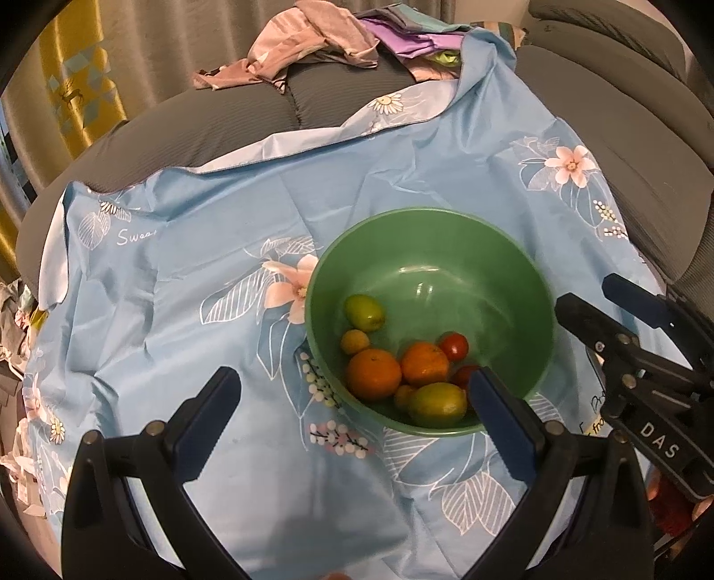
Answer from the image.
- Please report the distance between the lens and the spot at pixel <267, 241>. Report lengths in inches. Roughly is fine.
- about 14 inches
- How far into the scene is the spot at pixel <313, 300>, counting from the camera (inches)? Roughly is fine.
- about 8 inches
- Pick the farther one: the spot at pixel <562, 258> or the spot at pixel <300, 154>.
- the spot at pixel <300, 154>
